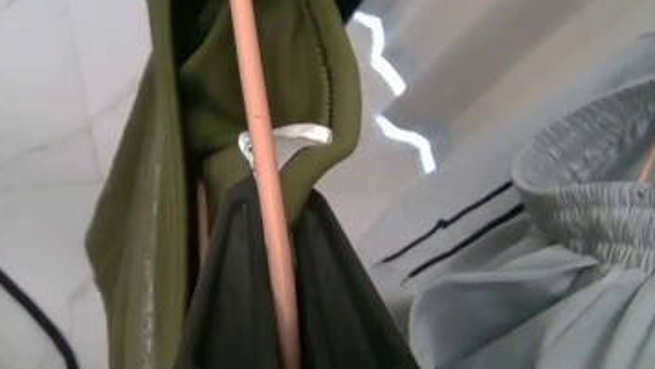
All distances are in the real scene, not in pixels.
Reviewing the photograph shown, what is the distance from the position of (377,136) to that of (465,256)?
1118mm

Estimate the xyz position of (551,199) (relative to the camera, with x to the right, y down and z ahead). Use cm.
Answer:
(12.3, 0.9, 35.8)

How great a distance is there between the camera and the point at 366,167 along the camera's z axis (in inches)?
59.28

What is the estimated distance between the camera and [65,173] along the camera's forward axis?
1177 mm

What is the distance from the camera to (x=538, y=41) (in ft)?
4.238

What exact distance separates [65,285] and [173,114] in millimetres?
1053

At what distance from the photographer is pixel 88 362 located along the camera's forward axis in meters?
1.032

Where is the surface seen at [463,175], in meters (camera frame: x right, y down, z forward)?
(0.124, -0.008, 0.591)

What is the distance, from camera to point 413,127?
160.4 centimetres

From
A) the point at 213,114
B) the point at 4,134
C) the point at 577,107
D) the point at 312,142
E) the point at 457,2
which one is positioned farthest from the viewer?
the point at 457,2

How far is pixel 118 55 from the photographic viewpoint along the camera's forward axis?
1.369 m

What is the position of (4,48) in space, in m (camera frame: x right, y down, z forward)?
(-0.721, -0.308, 1.237)

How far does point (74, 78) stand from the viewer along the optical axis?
1288 millimetres

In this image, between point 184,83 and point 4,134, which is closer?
point 184,83

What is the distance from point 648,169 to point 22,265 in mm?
1019

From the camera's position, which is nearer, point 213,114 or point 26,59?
point 213,114

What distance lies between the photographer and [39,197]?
1.129 m

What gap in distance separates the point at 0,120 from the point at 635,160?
115.3 centimetres

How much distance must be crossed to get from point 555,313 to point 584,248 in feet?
0.157

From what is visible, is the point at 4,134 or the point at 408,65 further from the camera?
the point at 408,65

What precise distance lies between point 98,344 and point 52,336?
0.283ft

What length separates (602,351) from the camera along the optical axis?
29.0 cm

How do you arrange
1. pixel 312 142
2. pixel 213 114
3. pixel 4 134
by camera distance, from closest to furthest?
pixel 312 142 → pixel 213 114 → pixel 4 134
